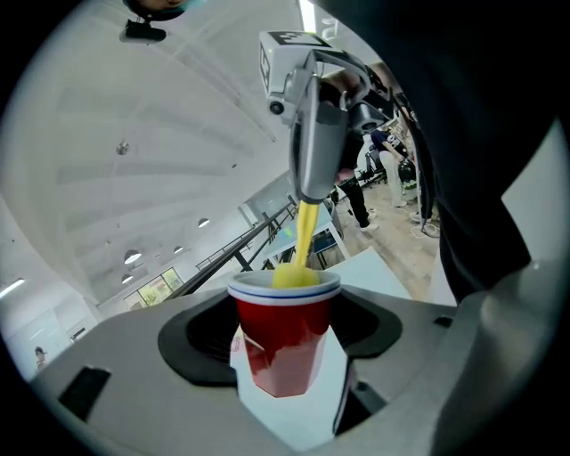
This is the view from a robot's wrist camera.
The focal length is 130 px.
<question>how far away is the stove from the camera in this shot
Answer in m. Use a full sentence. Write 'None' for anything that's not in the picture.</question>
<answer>None</answer>
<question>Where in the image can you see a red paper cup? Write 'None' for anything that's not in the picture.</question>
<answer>(285, 344)</answer>
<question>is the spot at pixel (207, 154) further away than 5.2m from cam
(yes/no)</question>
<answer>no</answer>
